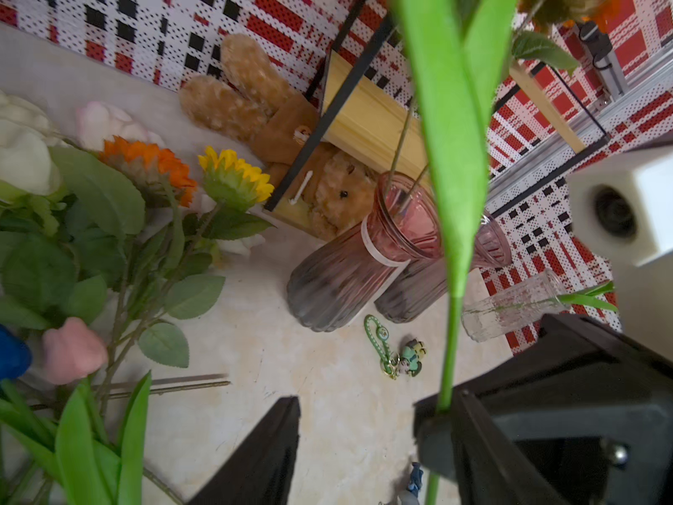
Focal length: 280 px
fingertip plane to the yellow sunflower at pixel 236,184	0.263 m
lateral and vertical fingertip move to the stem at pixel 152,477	left: 0.182 m / down: 0.173 m
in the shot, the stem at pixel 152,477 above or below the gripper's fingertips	below
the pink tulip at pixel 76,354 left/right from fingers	left: 0.224 m
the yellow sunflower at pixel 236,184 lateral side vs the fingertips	left
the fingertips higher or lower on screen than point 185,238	lower
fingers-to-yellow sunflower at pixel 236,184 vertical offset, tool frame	up: 0.002 m
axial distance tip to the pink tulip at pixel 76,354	0.094 m
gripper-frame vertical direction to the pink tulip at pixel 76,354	down
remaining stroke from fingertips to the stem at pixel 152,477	0.066 m
